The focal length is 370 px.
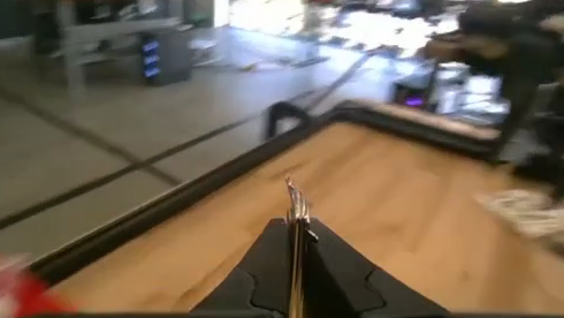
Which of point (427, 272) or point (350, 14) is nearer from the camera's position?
point (427, 272)

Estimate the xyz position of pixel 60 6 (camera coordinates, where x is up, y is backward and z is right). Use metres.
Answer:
(1.256, -2.989, -1.824)

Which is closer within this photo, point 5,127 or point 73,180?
point 73,180

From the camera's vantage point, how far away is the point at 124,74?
12.807 ft

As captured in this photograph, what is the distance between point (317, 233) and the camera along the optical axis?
9.4 centimetres

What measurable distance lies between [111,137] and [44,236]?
108.0 cm

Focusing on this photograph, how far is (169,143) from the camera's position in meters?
2.55

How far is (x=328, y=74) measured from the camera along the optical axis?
14.682 ft

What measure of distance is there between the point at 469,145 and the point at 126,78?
376.5 centimetres

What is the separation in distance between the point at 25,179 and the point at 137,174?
597 mm

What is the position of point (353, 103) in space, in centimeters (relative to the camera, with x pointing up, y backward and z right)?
(12.1, -81.9, 15.5)

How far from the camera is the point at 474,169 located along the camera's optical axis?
620mm

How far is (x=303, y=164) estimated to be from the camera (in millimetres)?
586

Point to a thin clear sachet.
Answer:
(292,202)

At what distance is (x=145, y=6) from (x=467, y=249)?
3.97 meters

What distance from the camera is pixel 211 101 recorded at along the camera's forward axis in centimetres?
337.7

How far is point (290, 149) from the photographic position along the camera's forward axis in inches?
24.79

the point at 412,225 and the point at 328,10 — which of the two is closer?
the point at 412,225
